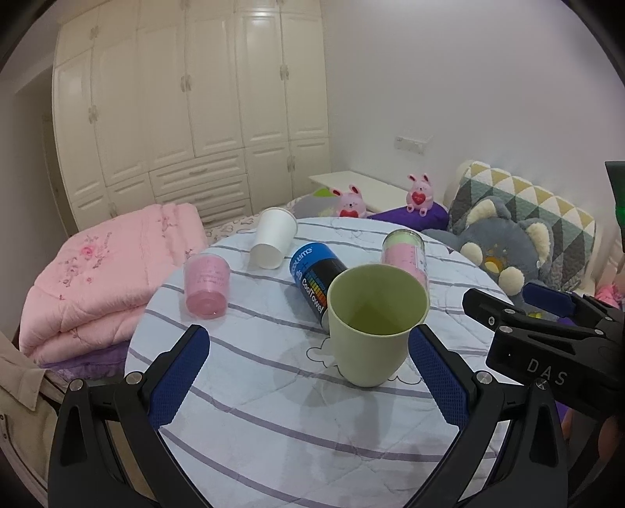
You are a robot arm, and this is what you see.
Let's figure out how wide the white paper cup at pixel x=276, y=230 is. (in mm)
about 57 mm

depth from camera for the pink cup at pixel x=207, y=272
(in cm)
about 28.6 cm

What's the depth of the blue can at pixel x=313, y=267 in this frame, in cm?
about 28.4 cm

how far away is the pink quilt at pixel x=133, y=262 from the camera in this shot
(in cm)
about 73.0 cm

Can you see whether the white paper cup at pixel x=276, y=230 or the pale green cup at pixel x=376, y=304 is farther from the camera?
the white paper cup

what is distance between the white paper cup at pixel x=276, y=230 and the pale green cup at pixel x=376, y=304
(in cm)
about 21.1 cm

